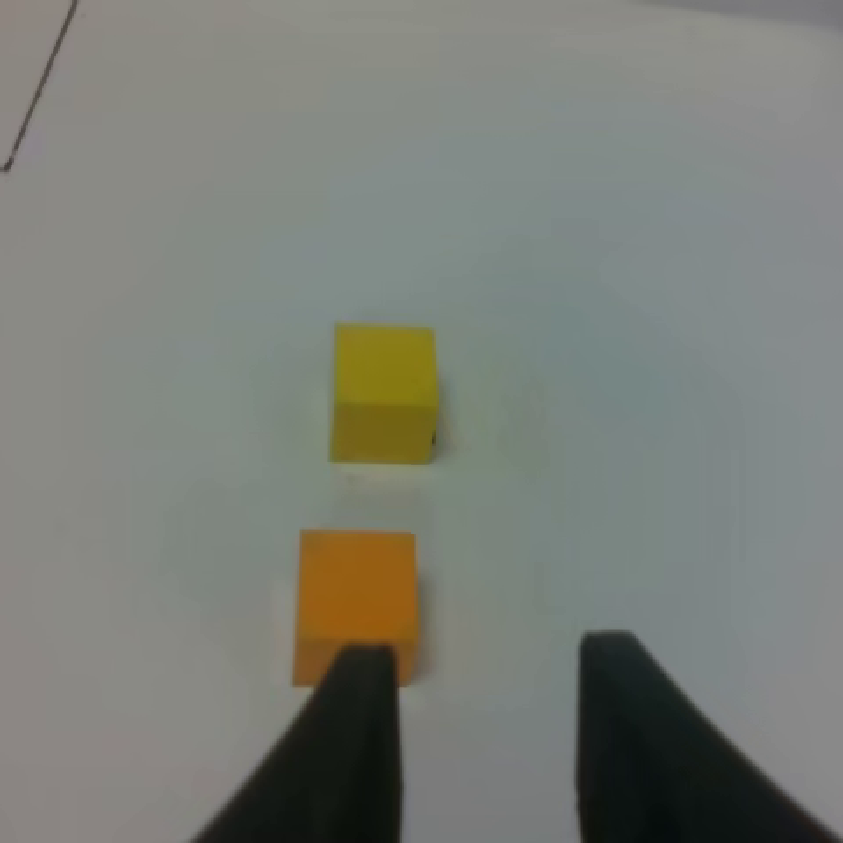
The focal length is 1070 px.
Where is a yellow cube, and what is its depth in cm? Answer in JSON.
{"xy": [385, 392], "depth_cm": 40.5}
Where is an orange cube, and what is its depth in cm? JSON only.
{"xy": [357, 603], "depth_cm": 35.3}
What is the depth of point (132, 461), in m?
0.414
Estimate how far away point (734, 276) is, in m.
0.540
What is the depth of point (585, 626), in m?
0.401
